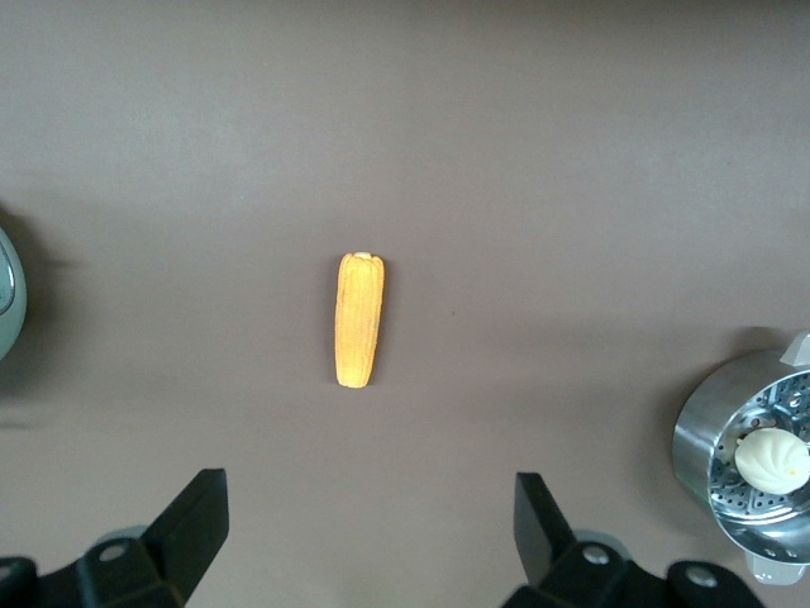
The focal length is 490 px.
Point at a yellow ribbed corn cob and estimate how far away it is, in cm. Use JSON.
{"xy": [361, 275], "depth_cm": 53.2}
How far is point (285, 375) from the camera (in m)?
0.60
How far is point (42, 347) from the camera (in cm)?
59.0
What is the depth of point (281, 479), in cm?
62.4
